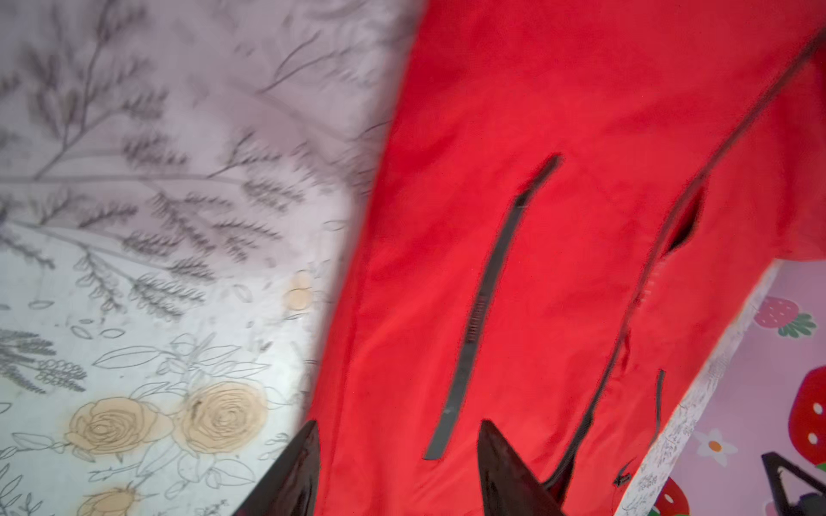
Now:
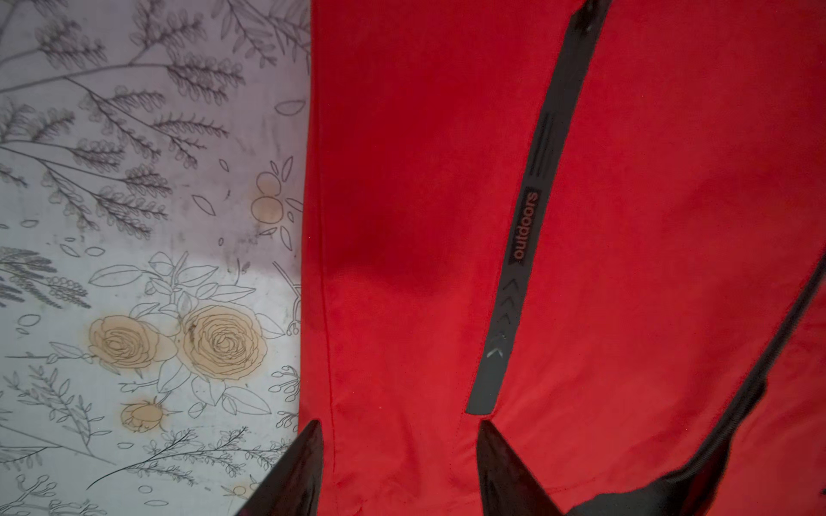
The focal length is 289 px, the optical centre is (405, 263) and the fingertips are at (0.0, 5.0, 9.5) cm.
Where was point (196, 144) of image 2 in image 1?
[250, 244]
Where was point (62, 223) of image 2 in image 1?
[83, 306]
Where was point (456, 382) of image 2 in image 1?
[419, 435]
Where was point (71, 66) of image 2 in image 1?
[149, 171]
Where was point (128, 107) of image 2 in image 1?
[196, 209]
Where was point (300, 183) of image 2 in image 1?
[330, 281]
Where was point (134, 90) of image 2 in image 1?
[206, 197]
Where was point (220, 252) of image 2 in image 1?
[247, 333]
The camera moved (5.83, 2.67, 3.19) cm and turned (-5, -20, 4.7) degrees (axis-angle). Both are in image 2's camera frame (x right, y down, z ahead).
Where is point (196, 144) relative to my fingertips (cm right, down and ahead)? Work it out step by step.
Match in image 1: (250, 244)
Lens distortion: small
Corrected for the turn = (250, 244) rotated by (5, 20, -4.7) degrees = (361, 229)
Disparity in x = 361 − 196 = 165 px
Pixels from centre = 361 − 405 = -44 px
Depth = (focal length × move right − pixels from centre × move ahead) ÷ disparity = (289 × 5.83 − (-44) × 3.19) ÷ 165 = (1684.87 − (-140.36)) ÷ 165 = 1825.23 ÷ 165 = 11.1 cm
Right of the camera ≈ -8.1 cm
Down from the camera ≈ -4.3 cm
Offset = (right, down, depth) − fingertips = (-8.1, -4.3, 11.1) − (0.0, 5.0, 9.5) = (-8.1, -9.3, 1.6) cm
Would closing now pinch that exact spot? no
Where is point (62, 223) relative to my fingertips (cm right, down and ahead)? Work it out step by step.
Match in image 1: (83, 306)
Lens distortion: small
Corrected for the turn = (83, 306) rotated by (5, 20, -4.7) degrees = (255, 289)
Disparity in x = 255 − 62 = 193 px
Pixels from centre = 255 − 405 = -150 px
Depth = (focal length × move right − pixels from centre × move ahead) ÷ disparity = (289 × 5.83 − (-150) × 3.19) ÷ 193 = (1684.87 − (-478.5)) ÷ 193 = 2163.37 ÷ 193 = 11.2 cm
Right of the camera = (x − centre x) × depth ÷ focal length = (62 − 405) × 11.2 ÷ 289 = -13.3 cm
Down from the camera = (y − centre y) × depth ÷ focal length = (223 − 263) × 11.2 ÷ 289 = -1.6 cm
Offset = (right, down, depth) − fingertips = (-13.3, -1.6, 11.2) − (0.0, 5.0, 9.5) = (-13.3, -6.6, 1.7) cm
Would closing now pinch that exact spot? no
